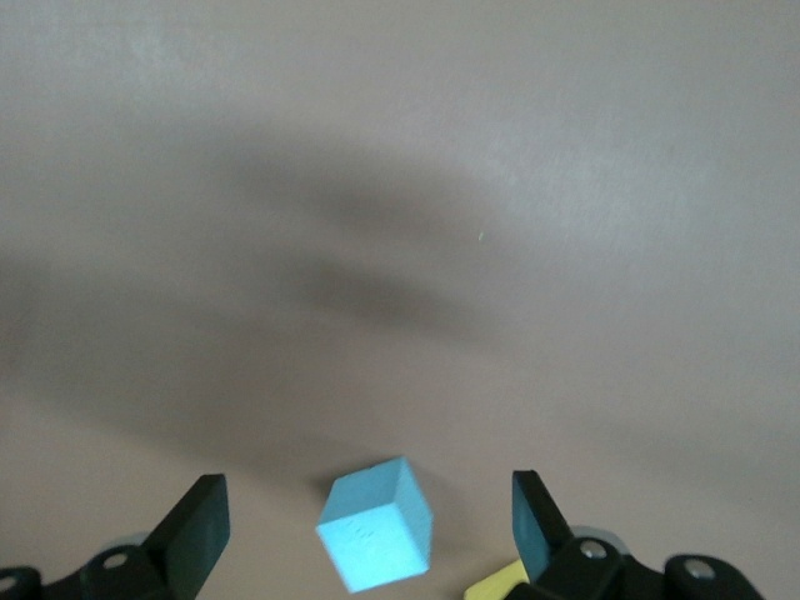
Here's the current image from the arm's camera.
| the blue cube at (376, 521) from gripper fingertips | 7.4 in |
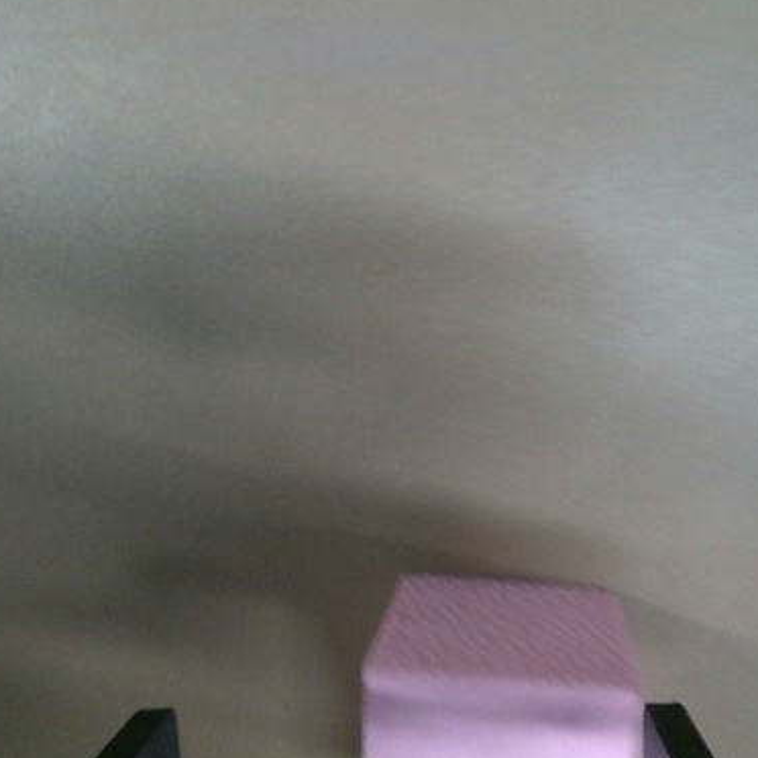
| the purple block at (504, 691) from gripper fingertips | 0.8 in |
